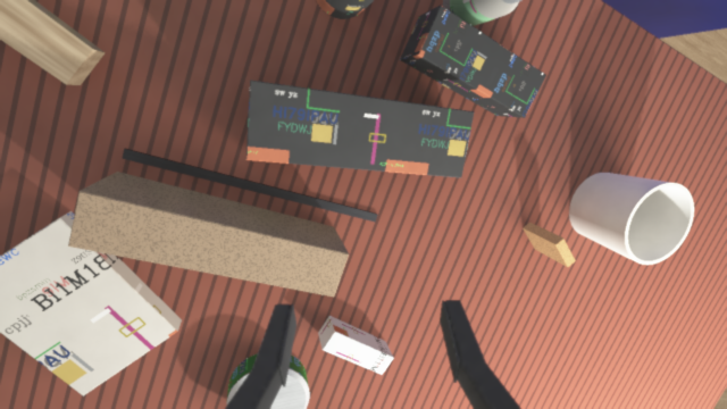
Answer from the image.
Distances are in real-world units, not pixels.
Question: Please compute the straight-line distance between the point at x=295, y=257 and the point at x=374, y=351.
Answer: 16.8 centimeters

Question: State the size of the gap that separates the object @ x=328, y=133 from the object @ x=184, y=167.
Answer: 2.8 centimeters

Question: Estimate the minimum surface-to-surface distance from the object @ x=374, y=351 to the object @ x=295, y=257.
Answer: 6.6 centimeters

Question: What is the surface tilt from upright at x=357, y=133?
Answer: 90 degrees

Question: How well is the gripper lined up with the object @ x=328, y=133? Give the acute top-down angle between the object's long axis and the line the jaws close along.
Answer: 9 degrees

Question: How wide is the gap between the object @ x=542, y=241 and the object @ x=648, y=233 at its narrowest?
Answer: 4.4 centimeters

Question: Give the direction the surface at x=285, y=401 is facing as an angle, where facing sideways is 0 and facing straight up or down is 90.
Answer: 90 degrees

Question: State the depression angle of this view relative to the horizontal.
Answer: 68 degrees

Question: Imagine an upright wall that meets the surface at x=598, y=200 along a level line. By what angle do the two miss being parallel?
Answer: 3 degrees

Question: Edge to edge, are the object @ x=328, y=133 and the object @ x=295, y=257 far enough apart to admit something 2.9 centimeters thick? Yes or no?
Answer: yes

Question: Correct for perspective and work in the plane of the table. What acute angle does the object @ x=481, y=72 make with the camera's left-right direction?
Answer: 25 degrees

